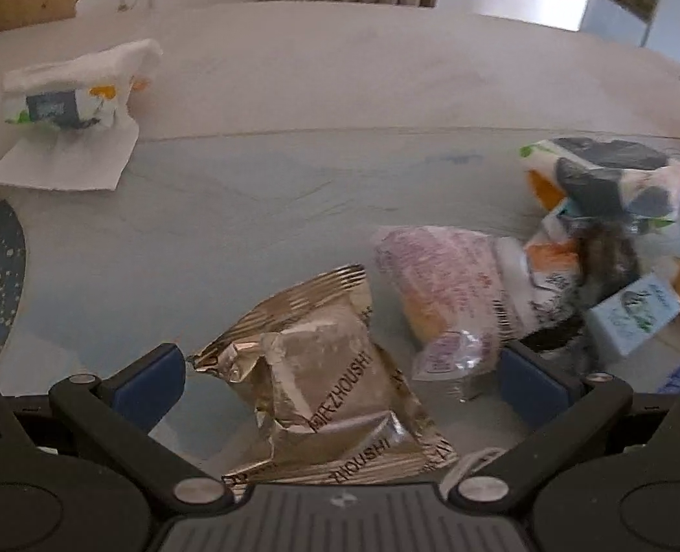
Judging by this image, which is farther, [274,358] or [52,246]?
[52,246]

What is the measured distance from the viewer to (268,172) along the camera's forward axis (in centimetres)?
32.2

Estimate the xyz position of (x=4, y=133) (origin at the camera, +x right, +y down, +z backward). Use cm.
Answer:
(-28.3, -11.2, -32.2)

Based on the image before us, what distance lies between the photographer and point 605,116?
1.450 feet

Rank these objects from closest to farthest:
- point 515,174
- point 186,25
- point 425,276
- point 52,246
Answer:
point 425,276 → point 52,246 → point 515,174 → point 186,25

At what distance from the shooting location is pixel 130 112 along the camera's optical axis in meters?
0.358

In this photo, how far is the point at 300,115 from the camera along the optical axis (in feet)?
1.217

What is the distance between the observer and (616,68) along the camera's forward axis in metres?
0.550

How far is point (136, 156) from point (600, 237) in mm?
318

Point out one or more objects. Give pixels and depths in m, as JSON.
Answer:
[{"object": "tissue pack", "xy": [75, 99], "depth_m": 0.288}, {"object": "pink packet", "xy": [444, 293], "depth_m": 0.211}, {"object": "light blue carton", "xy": [635, 319], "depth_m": 0.221}, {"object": "crinkled gold snack packet", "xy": [334, 384], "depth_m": 0.185}]

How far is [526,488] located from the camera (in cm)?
6.2

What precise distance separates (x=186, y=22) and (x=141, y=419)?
52.2 cm

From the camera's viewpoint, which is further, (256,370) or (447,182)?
(447,182)

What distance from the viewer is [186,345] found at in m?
0.230

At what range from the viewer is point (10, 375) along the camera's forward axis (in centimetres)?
20.2

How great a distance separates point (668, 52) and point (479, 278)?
111.20 inches

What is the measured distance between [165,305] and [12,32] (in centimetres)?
53.1

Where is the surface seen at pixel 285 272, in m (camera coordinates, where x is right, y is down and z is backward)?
(-0.030, -0.002, -0.267)
